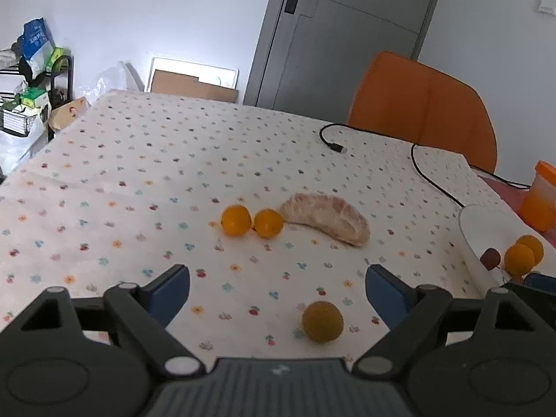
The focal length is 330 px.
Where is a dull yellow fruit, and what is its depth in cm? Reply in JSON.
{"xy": [322, 321], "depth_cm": 19.6}
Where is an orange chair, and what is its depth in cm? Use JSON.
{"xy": [424, 107], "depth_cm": 81.4}
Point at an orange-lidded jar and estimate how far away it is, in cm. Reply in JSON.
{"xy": [549, 196], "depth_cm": 45.1}
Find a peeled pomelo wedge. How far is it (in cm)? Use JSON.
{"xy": [329, 218], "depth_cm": 30.6}
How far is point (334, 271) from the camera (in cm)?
26.3
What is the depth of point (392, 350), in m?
0.065
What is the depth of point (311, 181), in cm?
38.2
